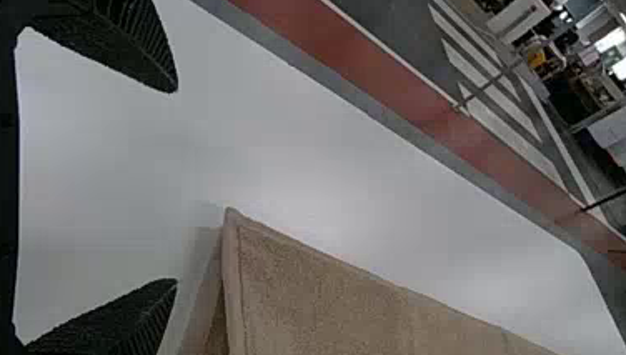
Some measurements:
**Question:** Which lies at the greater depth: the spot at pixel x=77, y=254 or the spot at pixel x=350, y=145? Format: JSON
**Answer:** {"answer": "spot at pixel x=350, y=145"}

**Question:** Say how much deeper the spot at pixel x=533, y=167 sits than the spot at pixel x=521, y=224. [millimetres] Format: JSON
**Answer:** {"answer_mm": 3636}

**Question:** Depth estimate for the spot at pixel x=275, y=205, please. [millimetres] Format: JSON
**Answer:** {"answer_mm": 353}

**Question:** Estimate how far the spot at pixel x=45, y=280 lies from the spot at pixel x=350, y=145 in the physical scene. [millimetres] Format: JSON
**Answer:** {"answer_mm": 347}

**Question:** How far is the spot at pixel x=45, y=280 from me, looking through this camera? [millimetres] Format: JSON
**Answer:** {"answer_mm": 223}

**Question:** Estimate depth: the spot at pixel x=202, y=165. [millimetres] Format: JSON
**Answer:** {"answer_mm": 329}

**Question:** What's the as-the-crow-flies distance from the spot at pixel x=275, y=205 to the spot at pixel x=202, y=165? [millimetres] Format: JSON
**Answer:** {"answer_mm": 78}

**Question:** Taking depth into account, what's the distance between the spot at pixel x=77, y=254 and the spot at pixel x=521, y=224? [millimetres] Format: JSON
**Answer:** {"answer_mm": 731}

